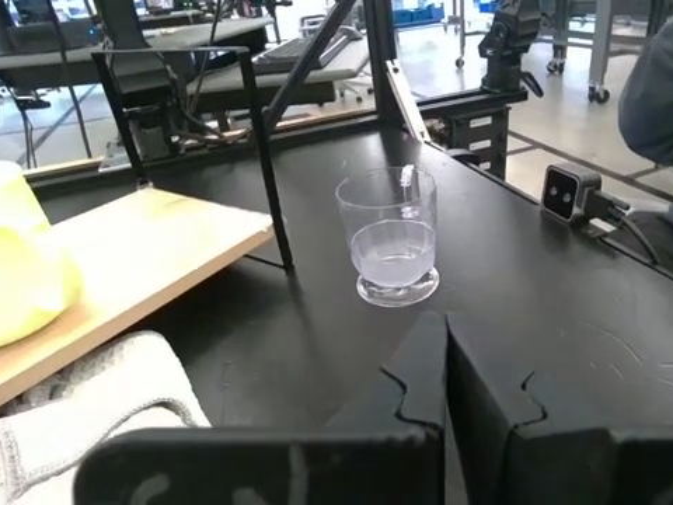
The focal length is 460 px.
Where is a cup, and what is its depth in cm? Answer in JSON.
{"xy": [401, 232], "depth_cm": 32.2}
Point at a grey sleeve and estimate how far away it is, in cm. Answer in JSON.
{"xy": [666, 125], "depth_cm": 56.8}
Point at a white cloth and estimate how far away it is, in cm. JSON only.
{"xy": [121, 392], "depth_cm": 25.6}
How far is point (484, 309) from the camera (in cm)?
34.0
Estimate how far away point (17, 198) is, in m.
0.257
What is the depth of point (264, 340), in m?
0.331
